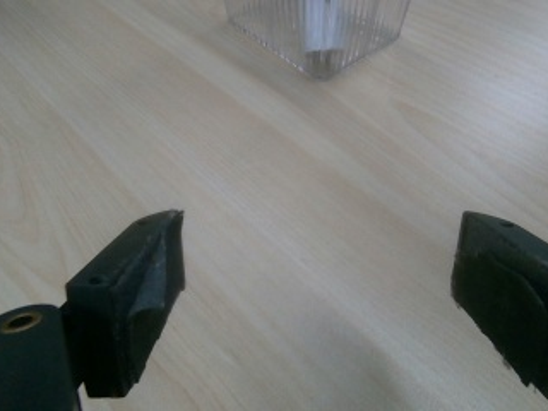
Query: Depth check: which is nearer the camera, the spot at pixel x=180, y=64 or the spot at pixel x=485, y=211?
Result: The spot at pixel x=485, y=211.
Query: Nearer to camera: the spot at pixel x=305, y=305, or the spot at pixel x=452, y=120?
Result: The spot at pixel x=305, y=305.
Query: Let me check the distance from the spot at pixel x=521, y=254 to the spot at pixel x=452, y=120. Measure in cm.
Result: 15.7 centimeters.
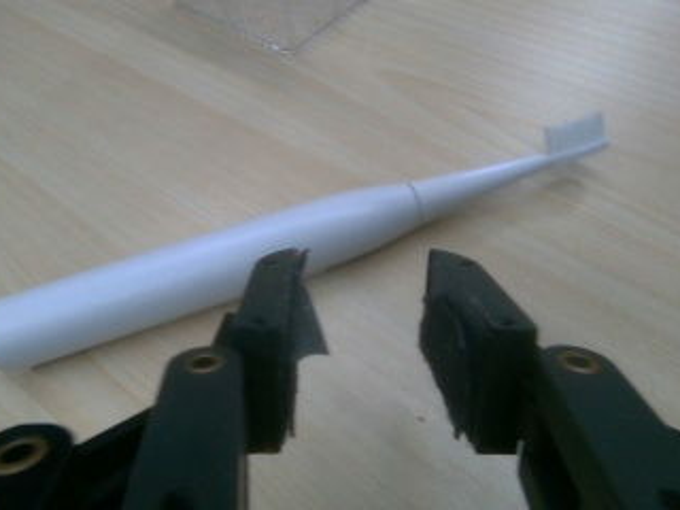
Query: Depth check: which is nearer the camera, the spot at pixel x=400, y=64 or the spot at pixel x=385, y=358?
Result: The spot at pixel x=385, y=358.
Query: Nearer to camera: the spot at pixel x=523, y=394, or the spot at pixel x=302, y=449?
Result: The spot at pixel x=523, y=394.
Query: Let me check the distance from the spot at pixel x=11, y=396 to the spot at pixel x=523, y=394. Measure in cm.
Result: 16.4 centimeters.
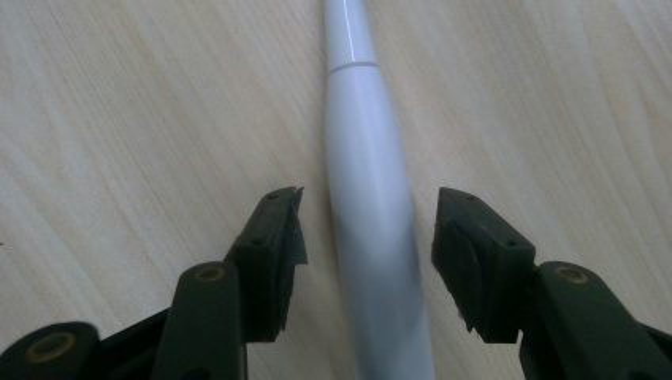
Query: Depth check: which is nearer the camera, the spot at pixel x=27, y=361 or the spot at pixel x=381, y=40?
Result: The spot at pixel x=27, y=361.
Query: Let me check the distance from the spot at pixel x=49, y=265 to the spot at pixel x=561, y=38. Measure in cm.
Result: 19.8 centimeters.
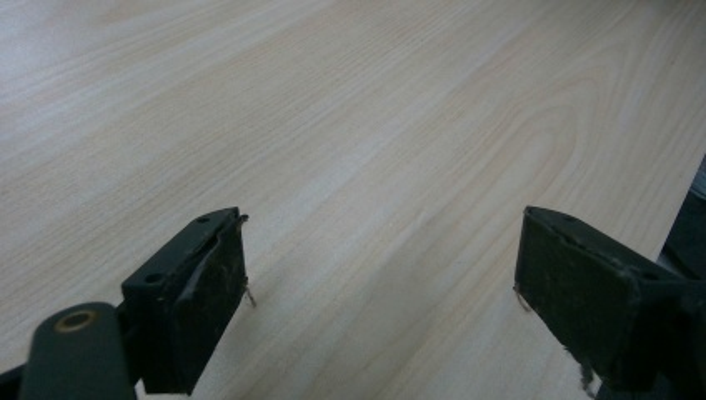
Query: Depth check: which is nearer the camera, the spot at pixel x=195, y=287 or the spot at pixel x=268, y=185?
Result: The spot at pixel x=195, y=287.
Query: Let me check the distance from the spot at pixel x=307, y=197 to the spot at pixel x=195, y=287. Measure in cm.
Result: 6.9 centimeters.
